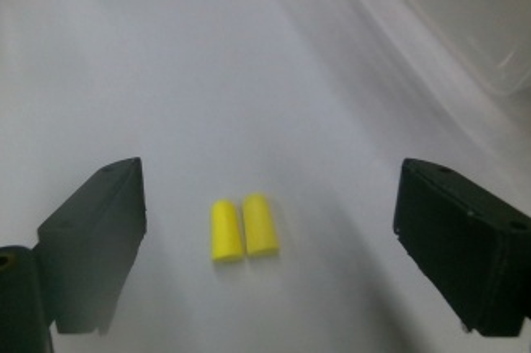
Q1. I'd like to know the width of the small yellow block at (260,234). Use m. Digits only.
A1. 0.011

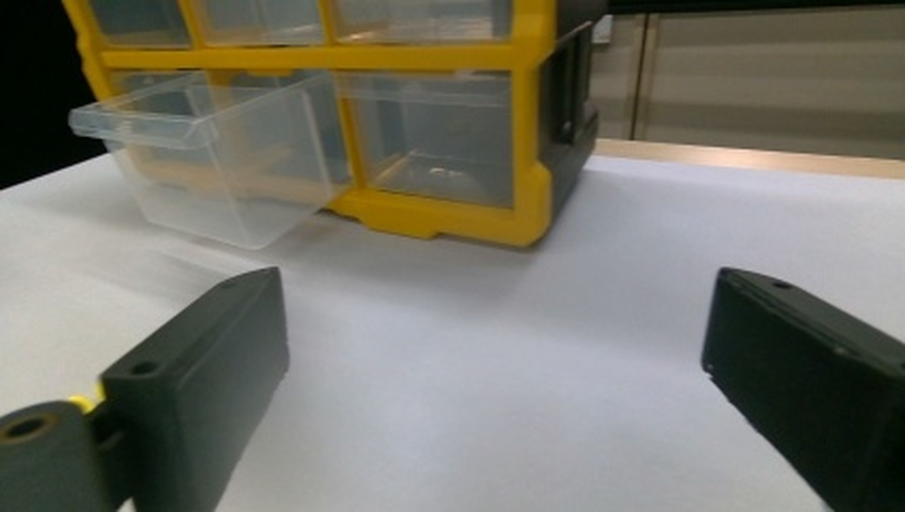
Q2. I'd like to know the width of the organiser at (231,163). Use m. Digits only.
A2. 0.138

